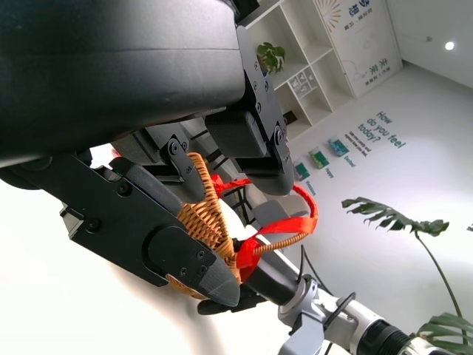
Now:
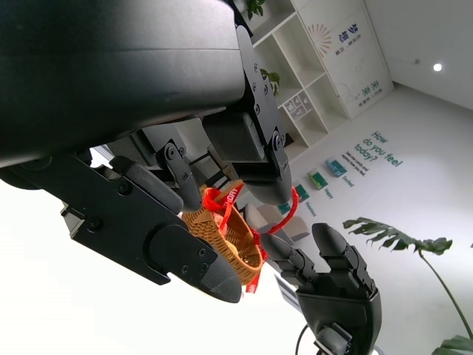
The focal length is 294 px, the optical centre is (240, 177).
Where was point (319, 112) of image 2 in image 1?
[324, 89]
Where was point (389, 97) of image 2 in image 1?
[397, 77]
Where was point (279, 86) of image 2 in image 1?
[284, 61]
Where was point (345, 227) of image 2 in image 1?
[344, 206]
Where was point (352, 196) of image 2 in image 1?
[352, 176]
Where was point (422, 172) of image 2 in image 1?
[424, 154]
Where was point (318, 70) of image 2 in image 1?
[325, 46]
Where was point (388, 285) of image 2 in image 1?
[381, 263]
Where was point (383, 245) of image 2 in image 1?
[380, 225]
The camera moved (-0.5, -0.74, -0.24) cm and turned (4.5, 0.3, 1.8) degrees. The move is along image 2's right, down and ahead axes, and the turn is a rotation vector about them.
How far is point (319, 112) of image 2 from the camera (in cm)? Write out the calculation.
Same point in image 1: (324, 89)
Lens distortion: small
Without the rotation = (324, 89) rotated by (-4.5, -0.3, -1.8) degrees = (318, 111)
Disparity in x = 318 - 319 = -1 px, too small to triangulate
Depth ≈ 402.2 cm
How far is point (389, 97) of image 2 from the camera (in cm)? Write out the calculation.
Same point in image 1: (397, 77)
Lens distortion: small
Without the rotation = (397, 77) rotated by (-4.5, -0.3, -1.8) degrees = (389, 98)
Disparity in y = 98 - 97 = 1 px, too small to triangulate
Depth ≈ 375.4 cm
